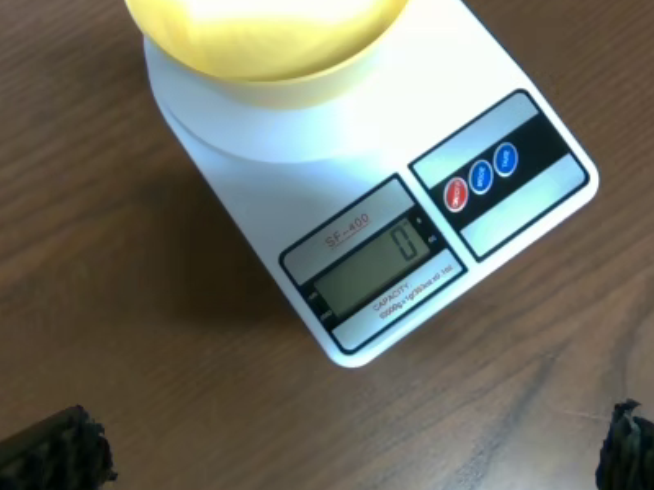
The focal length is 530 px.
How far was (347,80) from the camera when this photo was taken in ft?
0.697

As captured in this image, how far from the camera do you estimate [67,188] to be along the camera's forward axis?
0.282 metres

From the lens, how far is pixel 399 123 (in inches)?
9.68

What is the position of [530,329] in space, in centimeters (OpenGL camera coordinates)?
(9.5, -3.9, -24.2)

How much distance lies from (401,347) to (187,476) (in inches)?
4.53

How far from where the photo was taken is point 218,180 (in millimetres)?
250

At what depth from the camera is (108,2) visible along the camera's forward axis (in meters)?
0.305

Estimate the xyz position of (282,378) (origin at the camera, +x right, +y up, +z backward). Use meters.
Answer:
(-0.021, -0.063, -0.249)

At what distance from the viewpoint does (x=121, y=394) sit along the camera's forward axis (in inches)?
10.05

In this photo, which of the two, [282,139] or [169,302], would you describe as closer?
[282,139]

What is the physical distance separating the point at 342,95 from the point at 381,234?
2.49 inches

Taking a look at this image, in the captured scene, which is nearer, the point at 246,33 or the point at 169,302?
the point at 246,33

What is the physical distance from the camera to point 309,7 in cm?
24.1

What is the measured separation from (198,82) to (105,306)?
0.385 ft

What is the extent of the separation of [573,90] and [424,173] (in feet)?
0.315

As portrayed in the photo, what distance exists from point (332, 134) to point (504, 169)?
0.080 meters

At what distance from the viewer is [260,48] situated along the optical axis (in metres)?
0.242

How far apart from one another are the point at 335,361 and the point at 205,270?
0.265ft

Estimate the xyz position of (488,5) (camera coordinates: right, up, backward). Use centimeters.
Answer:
(8.6, 12.7, -28.0)

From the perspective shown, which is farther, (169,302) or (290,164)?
(169,302)

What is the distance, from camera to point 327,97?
0.226 meters
